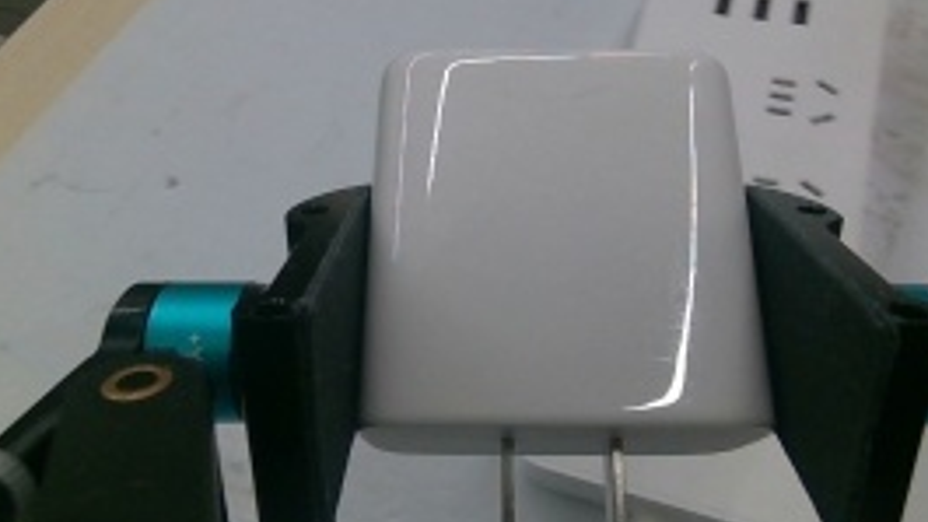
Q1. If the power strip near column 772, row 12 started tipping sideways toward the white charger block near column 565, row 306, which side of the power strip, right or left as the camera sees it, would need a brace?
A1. left

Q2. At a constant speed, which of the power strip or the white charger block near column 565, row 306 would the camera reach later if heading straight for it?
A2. the power strip

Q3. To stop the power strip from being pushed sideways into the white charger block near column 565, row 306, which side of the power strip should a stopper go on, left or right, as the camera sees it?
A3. left

